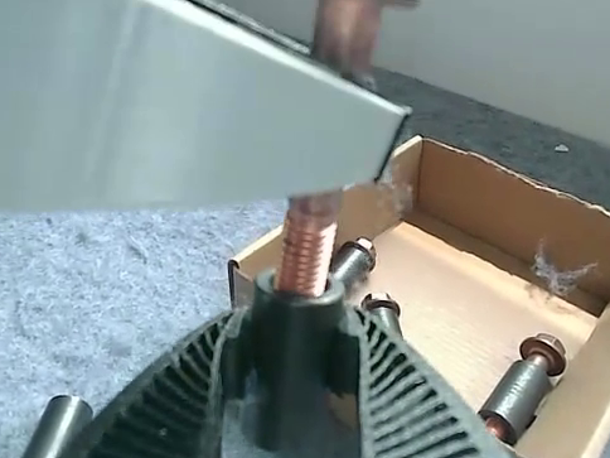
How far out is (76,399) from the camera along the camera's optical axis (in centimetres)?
22.6

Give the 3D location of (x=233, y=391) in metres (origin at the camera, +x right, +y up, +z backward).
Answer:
(-0.013, -0.030, -0.106)

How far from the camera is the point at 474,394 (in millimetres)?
248

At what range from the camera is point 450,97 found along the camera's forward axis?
491 mm

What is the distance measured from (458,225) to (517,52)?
195 mm

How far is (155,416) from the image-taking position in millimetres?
89

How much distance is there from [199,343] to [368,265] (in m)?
0.196

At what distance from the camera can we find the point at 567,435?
0.624 ft

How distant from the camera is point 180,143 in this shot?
59mm

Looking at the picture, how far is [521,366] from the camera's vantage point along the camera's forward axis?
242 millimetres

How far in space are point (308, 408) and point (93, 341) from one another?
7.30 inches

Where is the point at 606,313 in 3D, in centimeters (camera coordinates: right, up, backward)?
(14.6, -4.1, -27.3)

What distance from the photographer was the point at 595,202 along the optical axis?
0.372 meters

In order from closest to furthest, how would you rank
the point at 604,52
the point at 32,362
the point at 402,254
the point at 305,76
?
the point at 305,76
the point at 32,362
the point at 402,254
the point at 604,52

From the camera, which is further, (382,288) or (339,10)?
(382,288)

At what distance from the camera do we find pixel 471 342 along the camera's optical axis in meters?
0.271

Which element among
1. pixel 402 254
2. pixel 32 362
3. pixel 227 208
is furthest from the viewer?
pixel 227 208

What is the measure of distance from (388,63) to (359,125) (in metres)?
0.473

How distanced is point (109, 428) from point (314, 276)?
0.133 ft

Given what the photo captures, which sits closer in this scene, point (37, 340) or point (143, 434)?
point (143, 434)

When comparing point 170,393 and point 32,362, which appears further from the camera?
point 32,362

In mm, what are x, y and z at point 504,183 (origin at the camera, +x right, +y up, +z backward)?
(108, 25, -304)

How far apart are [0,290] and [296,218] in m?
0.247
